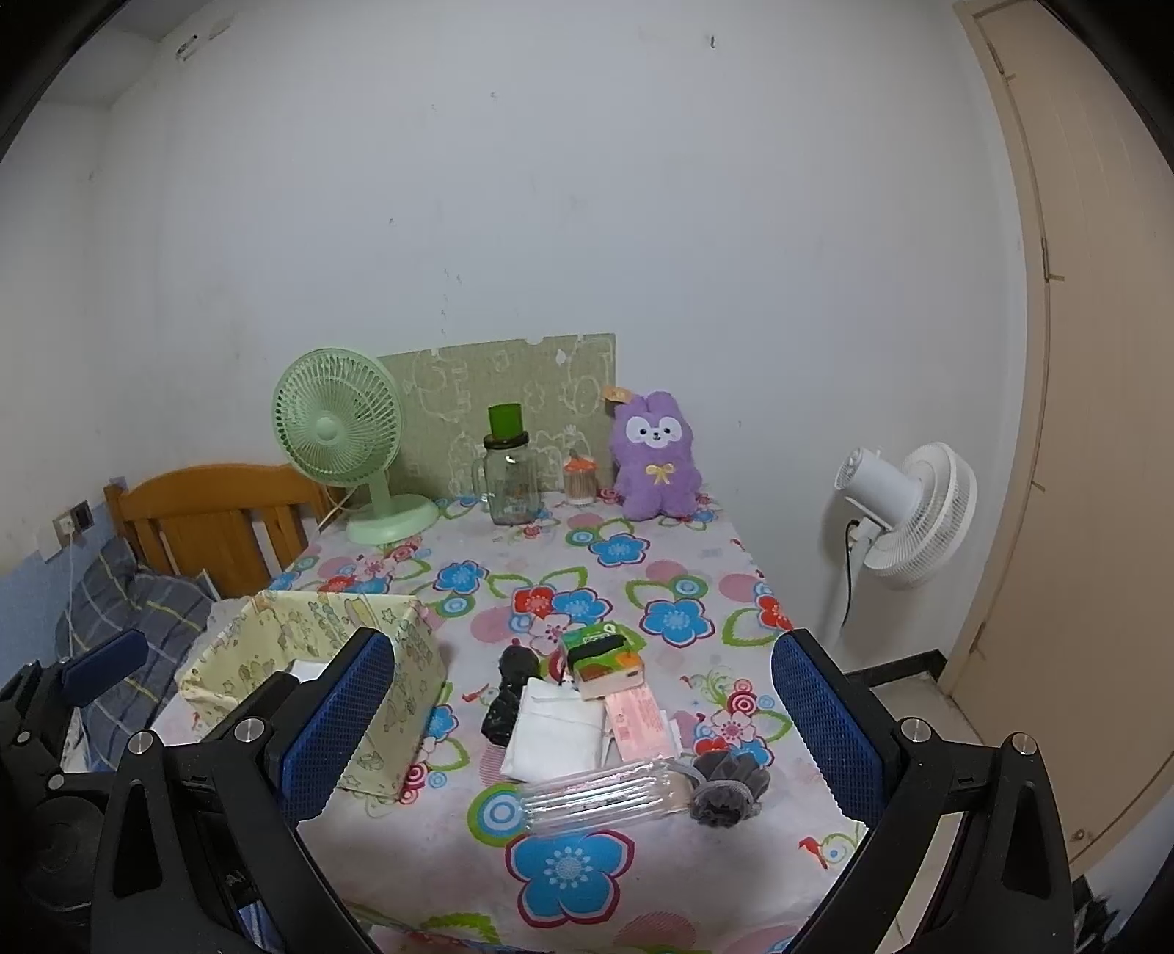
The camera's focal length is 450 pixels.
Q: What translation vector, in inches, points from the camera to the small jar? Axes: x right, y down, z forward.
A: (-0.2, -1.6, 29.5)
Q: Taking the camera as the origin, where is the pink packet? Express it as x, y, z in inches along x right, y down, z forward.
A: (1.7, 6.7, 12.4)
Q: Give the dark grey scrunchie's coordinates in the camera frame, in inches, with axes x right, y down, z forward.
A: (3.7, 7.3, 9.6)
Q: What translation vector, in inches, points from the camera to the green-and-orange tissue pack? Axes: x right, y down, z forward.
A: (0.8, 5.0, 14.0)
